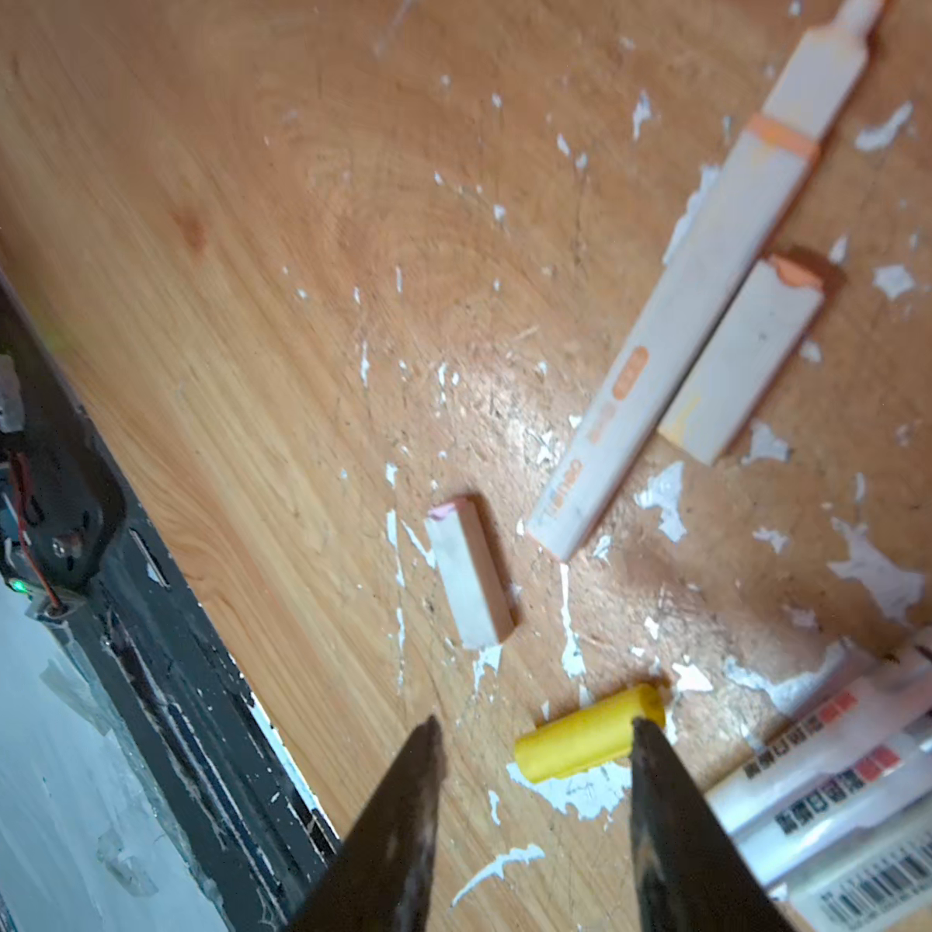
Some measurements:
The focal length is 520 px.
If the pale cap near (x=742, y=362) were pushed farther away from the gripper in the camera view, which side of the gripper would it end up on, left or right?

right

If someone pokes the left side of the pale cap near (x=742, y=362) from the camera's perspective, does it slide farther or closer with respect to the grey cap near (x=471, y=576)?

farther

